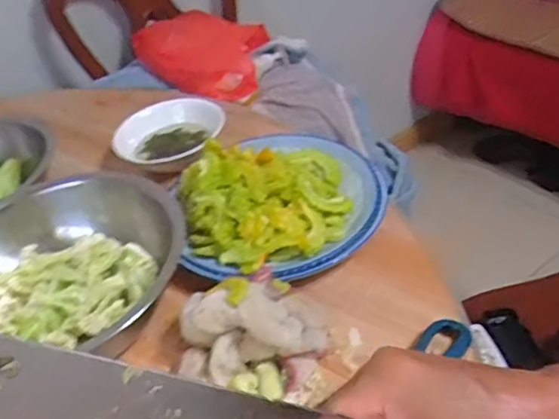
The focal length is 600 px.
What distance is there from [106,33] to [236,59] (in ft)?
0.886

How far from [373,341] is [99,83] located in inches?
33.56

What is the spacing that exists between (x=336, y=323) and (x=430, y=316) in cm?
8.5

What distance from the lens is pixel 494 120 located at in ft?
5.361

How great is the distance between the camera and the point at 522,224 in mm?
1696

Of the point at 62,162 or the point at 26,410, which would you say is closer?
the point at 26,410

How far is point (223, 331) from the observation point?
501 mm

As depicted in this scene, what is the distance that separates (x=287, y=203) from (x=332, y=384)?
0.660 ft

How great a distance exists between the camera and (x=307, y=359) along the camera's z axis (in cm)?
52.1

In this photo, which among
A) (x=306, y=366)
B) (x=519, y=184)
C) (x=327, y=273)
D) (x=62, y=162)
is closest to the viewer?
(x=306, y=366)

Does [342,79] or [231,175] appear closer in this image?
[231,175]

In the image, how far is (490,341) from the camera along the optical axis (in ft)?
2.762

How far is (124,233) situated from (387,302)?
289 millimetres

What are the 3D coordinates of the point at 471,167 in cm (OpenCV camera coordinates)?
(54.8, -11.9, 170.4)

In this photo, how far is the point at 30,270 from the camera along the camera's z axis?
61.3cm

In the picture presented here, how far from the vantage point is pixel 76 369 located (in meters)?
0.237

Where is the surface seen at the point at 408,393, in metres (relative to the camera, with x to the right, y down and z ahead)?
(0.056, 0.081, 0.261)

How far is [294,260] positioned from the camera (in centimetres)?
59.2

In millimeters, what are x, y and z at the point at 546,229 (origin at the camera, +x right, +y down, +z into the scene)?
(742, 56, 1662)

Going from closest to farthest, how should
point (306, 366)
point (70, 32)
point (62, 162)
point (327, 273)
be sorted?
point (306, 366)
point (327, 273)
point (62, 162)
point (70, 32)

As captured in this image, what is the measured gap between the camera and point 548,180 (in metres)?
1.673

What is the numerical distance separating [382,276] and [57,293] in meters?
0.317

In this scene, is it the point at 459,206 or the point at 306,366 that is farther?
the point at 459,206
